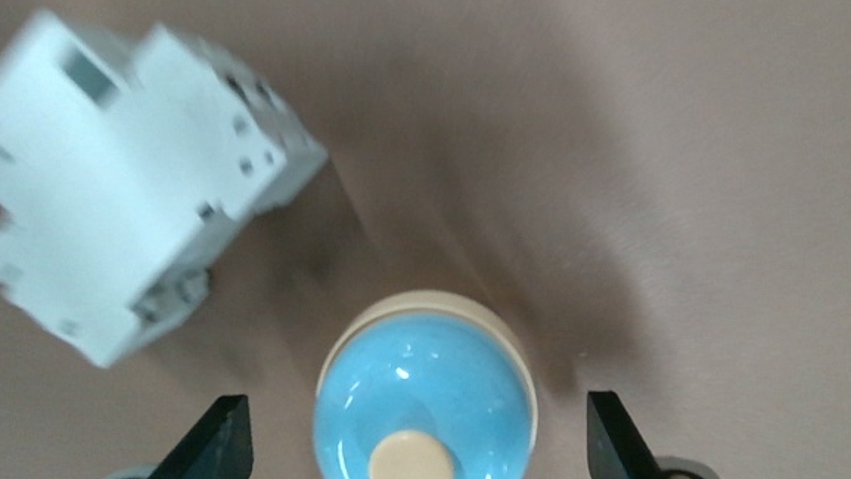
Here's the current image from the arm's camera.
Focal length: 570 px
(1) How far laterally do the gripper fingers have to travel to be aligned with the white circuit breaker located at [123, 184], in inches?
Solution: left by 2.7
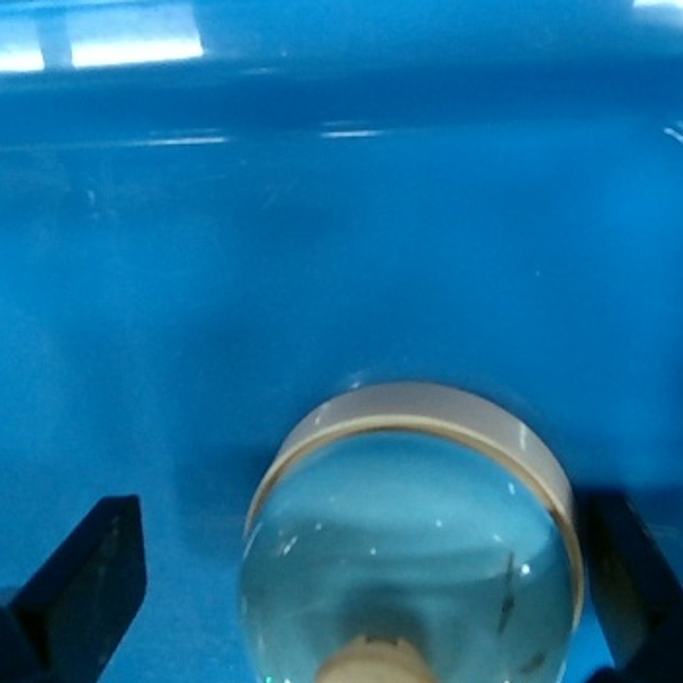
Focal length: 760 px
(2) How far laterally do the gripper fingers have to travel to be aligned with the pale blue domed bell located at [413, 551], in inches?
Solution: right by 0.4
